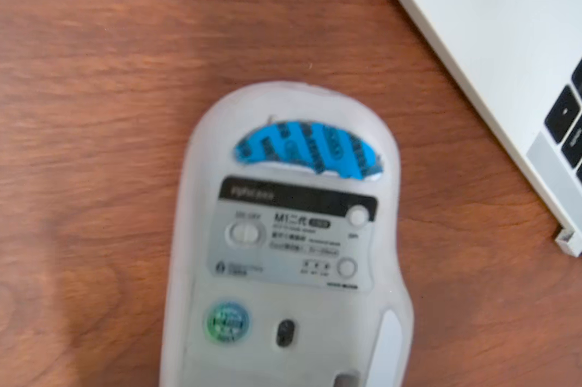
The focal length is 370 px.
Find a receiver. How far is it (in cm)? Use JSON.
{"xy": [568, 242], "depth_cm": 18.5}
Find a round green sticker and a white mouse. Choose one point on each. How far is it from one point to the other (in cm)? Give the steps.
Round green sticker: at (227, 323), depth ≈ 9.4 cm
White mouse: at (285, 302), depth ≈ 9.5 cm
Offset across the image ≈ 1.5 cm
Depth offset = 9.5 − 9.4 = 0.1 cm
Straight-line distance = √(offset across the image² + depth offset²) = √(1.5² + 0.1²) = 1.5 cm
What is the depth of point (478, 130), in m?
0.15
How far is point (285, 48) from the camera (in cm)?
10.7
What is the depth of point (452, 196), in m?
0.15
